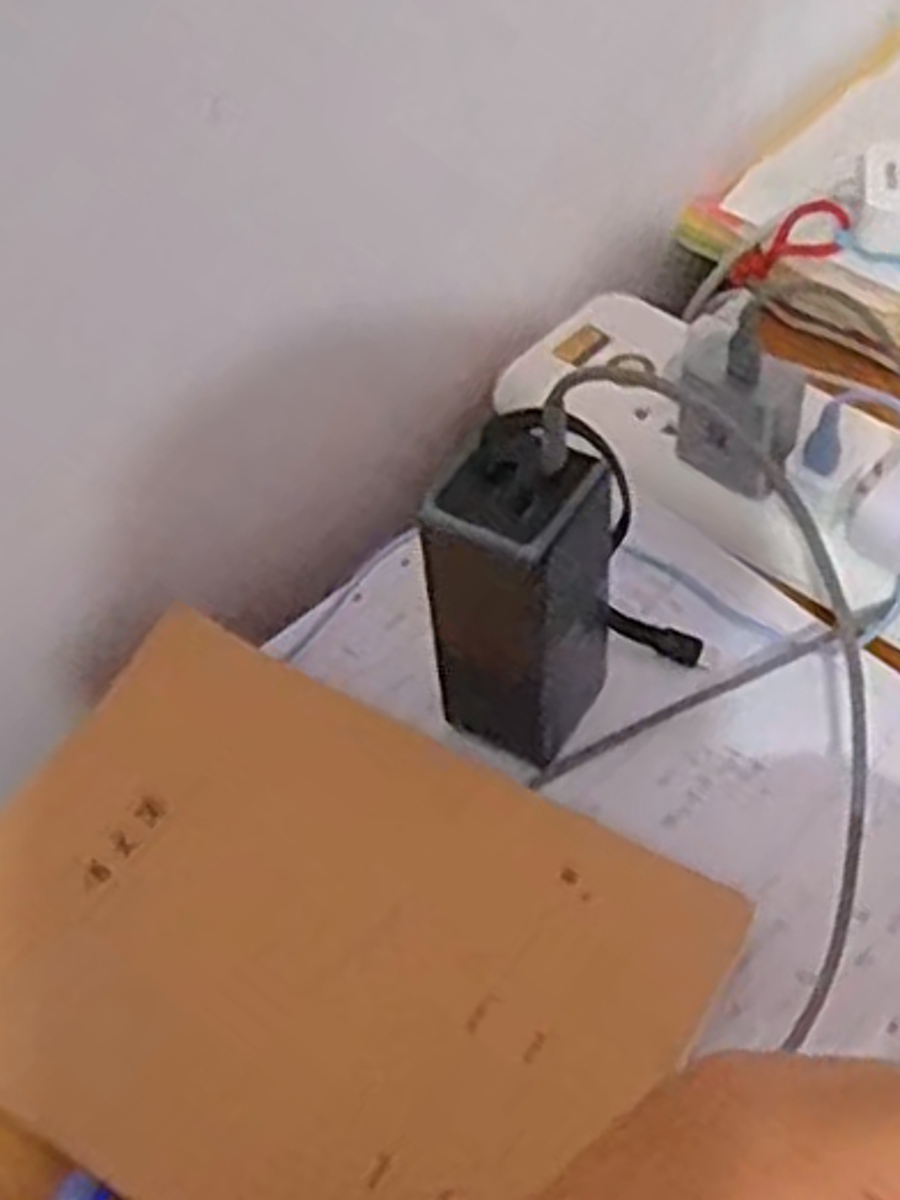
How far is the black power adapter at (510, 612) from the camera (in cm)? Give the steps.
Opposite edges: (539, 409), (492, 750)
Real size ≈ 12.7 cm
Size in the image = √((539 - 492)² + (750 - 409)²) = 344 px
Focal length ≈ 1410 px
Distance = focal length × real size / size in the image = 1410 × 12.7 / 344 = 52.1 cm
